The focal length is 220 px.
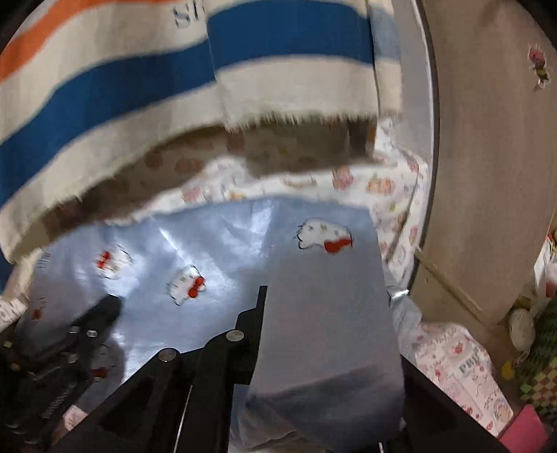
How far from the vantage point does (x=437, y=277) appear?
29.7cm

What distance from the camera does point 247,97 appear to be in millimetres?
155

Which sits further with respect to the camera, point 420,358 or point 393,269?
point 393,269

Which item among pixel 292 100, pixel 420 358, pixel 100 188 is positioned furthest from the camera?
pixel 100 188

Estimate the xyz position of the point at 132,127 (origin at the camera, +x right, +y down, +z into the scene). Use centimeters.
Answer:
(-13.9, -9.6, 16.4)

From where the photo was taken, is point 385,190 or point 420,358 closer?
point 420,358

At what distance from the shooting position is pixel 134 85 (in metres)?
0.15

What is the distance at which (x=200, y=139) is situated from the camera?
0.31 meters

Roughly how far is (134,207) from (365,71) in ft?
0.94

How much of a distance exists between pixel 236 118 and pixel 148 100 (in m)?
0.10

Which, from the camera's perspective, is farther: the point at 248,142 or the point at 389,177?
the point at 248,142

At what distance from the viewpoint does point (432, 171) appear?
0.28 meters

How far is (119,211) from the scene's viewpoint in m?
0.23

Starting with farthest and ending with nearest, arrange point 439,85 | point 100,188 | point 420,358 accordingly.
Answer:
point 100,188, point 439,85, point 420,358

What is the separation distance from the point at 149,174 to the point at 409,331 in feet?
1.23

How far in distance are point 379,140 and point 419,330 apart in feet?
0.90

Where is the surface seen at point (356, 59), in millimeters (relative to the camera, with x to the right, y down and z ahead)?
(67, -147, 146)

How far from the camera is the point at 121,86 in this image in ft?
0.45

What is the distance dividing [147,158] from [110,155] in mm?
156

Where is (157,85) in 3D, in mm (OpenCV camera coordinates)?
(-127, -150, 175)

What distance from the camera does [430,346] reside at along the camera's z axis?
184 millimetres

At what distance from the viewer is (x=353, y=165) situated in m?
0.26

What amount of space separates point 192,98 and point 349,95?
16.9 centimetres
